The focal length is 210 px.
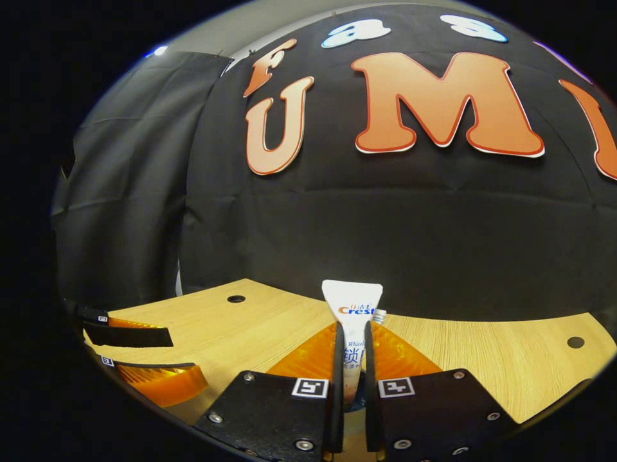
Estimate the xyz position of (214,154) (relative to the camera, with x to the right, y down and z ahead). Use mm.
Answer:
(-387, -336, 694)

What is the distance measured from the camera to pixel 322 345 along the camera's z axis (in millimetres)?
108

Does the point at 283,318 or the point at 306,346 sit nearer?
the point at 306,346

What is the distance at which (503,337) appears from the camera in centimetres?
19.4

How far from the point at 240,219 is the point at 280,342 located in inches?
19.45

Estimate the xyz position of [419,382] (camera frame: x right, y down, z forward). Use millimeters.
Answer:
(41, 71, 52)

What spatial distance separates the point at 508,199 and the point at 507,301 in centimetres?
22.6

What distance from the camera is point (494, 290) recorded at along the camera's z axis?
0.242m

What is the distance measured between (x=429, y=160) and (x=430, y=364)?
341mm

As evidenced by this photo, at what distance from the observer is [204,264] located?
734 mm

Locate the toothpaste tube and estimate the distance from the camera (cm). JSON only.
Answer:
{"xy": [352, 308], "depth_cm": 14.6}

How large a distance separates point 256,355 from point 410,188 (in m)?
0.430

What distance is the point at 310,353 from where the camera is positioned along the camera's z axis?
0.319ft

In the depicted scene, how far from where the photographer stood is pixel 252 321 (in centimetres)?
40.7

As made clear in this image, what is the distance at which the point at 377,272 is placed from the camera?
397mm

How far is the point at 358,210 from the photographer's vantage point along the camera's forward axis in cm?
39.7

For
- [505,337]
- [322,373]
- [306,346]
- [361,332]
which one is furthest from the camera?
[505,337]

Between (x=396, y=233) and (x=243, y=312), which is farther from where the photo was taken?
(x=243, y=312)
